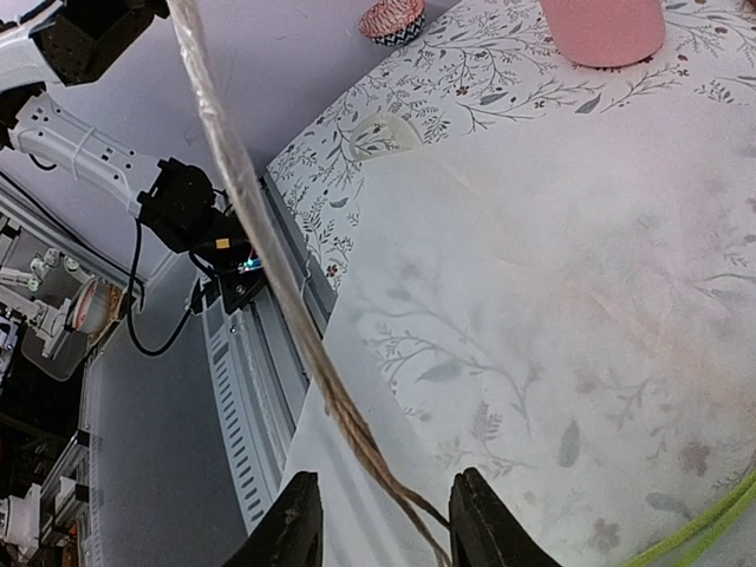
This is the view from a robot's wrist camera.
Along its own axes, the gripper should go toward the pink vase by 194 mm to the right and 171 mm up.
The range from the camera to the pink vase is 274 mm.
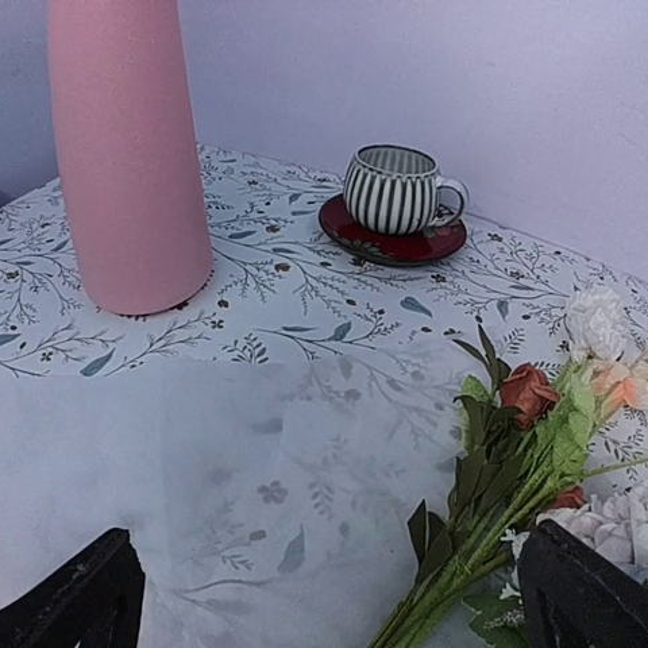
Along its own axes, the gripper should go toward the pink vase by 133 mm to the left and 80 mm up.
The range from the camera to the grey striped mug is 419 mm.
